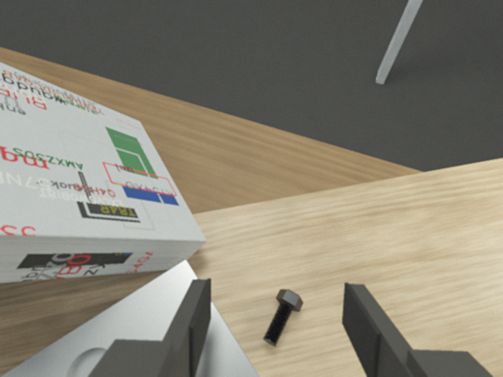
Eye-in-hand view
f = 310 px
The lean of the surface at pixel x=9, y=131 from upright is 39 deg.
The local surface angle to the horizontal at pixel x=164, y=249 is 90 deg.
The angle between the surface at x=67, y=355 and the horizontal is 0 deg.
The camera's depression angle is 57 deg.
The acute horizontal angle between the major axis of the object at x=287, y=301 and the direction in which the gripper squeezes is 62 deg.
